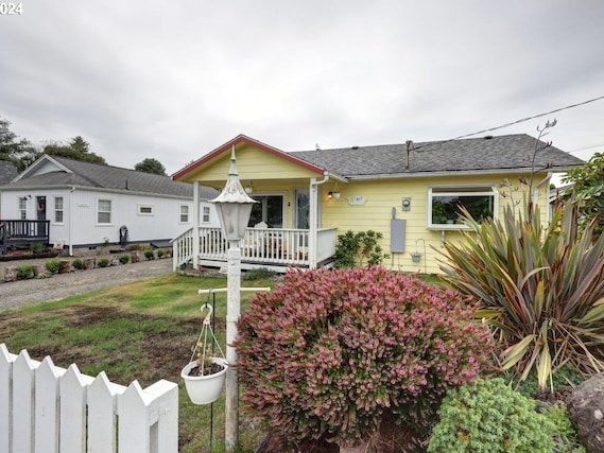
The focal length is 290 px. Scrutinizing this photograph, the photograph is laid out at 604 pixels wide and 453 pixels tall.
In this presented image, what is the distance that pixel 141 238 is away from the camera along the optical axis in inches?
640

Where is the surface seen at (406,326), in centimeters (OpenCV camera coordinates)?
(60, 57, 162)

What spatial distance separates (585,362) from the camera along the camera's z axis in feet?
6.51

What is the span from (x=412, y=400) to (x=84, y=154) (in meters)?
43.3

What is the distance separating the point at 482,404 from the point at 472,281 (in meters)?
1.48

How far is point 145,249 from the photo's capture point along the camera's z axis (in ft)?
47.8

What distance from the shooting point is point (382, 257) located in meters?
8.82

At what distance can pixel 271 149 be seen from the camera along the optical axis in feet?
25.7

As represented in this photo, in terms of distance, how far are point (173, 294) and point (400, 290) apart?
20.8ft

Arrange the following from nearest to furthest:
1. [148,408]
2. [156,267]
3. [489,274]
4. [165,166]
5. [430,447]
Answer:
[148,408] < [430,447] < [489,274] < [156,267] < [165,166]

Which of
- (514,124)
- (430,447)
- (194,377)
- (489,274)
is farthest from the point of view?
(514,124)

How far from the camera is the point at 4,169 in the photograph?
20.1 metres

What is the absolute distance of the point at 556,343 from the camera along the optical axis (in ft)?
6.88

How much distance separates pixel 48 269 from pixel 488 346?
12189mm

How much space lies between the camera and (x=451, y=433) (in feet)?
4.63

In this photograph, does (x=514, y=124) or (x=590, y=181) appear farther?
(x=514, y=124)

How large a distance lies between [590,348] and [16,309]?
350 inches

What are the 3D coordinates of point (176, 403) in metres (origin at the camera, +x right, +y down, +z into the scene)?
(-0.54, 0.77, 1.26)

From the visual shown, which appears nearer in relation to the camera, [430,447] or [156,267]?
[430,447]

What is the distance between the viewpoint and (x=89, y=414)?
4.09ft

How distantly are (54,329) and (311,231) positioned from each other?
211 inches

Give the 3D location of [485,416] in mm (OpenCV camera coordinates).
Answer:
(930, 959, 1407)
